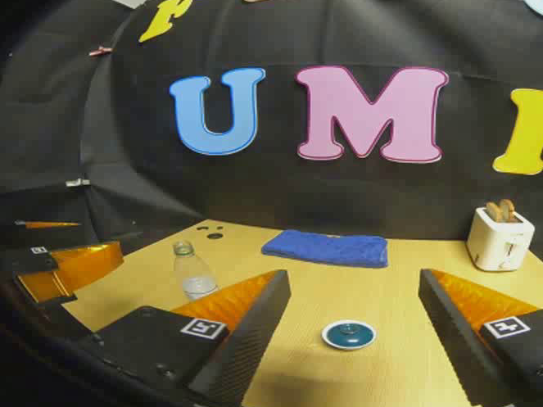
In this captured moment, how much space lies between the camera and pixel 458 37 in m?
0.435

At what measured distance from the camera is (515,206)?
1.714ft

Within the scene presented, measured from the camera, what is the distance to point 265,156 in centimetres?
75.1

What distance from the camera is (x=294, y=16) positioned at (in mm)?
576

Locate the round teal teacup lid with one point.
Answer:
(350, 333)

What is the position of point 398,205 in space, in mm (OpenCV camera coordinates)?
(336, 5, 661)

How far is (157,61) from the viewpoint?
0.773 metres

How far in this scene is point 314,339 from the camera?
0.446 metres

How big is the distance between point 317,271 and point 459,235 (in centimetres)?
42.5

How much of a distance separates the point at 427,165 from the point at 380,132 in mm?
157

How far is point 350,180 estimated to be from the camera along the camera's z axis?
0.686 meters

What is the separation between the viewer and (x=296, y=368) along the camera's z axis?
0.369 meters

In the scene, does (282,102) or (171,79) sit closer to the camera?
(282,102)

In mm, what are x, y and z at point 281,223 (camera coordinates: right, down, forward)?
(29, 66, 819)

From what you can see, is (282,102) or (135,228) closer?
(282,102)

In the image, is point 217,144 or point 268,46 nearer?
point 268,46

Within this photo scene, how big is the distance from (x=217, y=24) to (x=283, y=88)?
0.360 m

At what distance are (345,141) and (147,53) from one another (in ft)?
2.712
